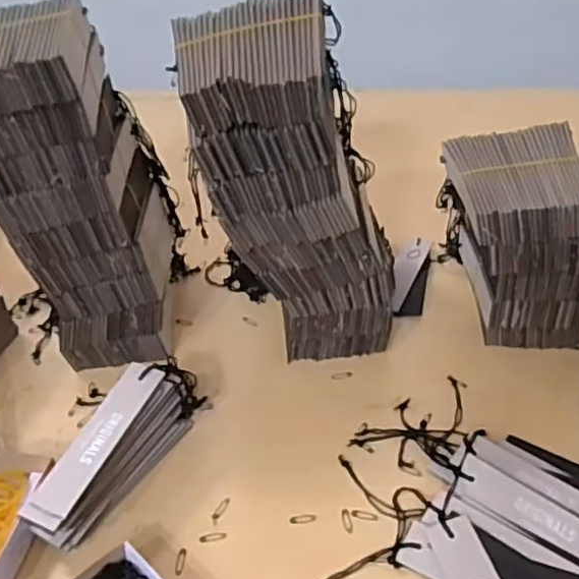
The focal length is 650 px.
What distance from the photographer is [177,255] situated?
29.47 inches

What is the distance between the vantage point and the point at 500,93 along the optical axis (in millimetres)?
1140

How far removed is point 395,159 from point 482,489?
0.570 m

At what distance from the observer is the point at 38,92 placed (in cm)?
45.5

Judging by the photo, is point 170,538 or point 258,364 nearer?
point 170,538

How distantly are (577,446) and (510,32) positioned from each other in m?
1.731

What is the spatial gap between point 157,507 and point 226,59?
32.9 cm

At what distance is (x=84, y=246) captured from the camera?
54.1 cm

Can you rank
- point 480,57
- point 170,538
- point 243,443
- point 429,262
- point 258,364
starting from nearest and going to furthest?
point 170,538 → point 243,443 → point 258,364 → point 429,262 → point 480,57

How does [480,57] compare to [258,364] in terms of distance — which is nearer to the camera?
[258,364]

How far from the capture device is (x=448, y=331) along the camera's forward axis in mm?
633

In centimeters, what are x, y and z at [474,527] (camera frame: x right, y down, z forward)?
(12.7, 16.3, 44.2)

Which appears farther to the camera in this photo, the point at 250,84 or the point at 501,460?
the point at 501,460

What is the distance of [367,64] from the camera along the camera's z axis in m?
2.269

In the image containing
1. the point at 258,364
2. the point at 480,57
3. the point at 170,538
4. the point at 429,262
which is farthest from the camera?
the point at 480,57

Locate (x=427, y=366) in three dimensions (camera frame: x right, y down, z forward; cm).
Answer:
(12.6, 7.0, 58.9)

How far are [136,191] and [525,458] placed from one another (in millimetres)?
397

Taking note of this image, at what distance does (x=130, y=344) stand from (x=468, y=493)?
32.7 cm

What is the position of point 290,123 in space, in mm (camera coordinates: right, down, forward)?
(1, -109, 428)

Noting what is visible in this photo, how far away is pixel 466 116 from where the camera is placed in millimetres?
1039

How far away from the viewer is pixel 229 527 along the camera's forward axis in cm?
47.6

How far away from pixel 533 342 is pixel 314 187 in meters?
0.271

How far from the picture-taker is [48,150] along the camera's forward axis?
0.485m
